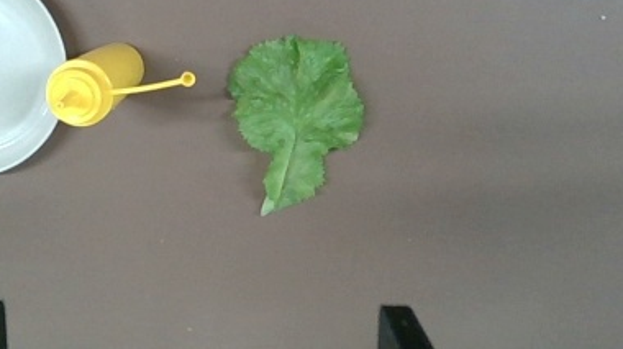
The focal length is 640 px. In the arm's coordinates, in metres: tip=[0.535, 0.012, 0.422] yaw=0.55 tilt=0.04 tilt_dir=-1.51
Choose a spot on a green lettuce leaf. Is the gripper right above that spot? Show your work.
Green lettuce leaf: at (297, 104)
Spot straight below the gripper: (232, 85)
Error right in the picture: about 0.058 m
Error up in the picture: about -0.016 m
Picture right, in the arm's axes = (cos(yaw), sin(yaw)) = (cos(0.55), sin(0.55)) = (0.853, 0.523)
Picture up, in the arm's axes = (-sin(yaw), cos(yaw)) = (-0.523, 0.853)
Move = error right * picture right + error up * picture up = 0.058 * (0.853, 0.523) + (-0.016) * (-0.523, 0.853) = (0.058, 0.017) m
New position = tip + move = (0.535, 0.012) + (0.058, 0.017) = (0.593, 0.029) m
Length of the move = sqrt(0.058^2 + 0.017^2) = 0.060 m
Lined up (within 0.02 m)? 0.060 >= 0.02, so no
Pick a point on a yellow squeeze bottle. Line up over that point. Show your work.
Yellow squeeze bottle: at (94, 87)
Spot straight below the gripper: (232, 85)
Error right in the picture: about -0.090 m
Error up in the picture: about 0.020 m
Picture right, in the arm's axes = (cos(yaw), sin(yaw)) = (cos(0.55), sin(0.55)) = (0.853, 0.523)
Picture up, in the arm's axes = (-sin(yaw), cos(yaw)) = (-0.523, 0.853)
Move = error right * picture right + error up * picture up = -0.090 * (0.853, 0.523) + 0.020 * (-0.523, 0.853) = (-0.087, -0.030) m
New position = tip + move = (0.535, 0.012) + (-0.087, -0.030) = (0.448, -0.018) m
Length of the move = sqrt((-0.087)^2 + (-0.030)^2) = 0.092 m
Lined up to begin with (within 0.02 m)? 0.092 >= 0.02, so no
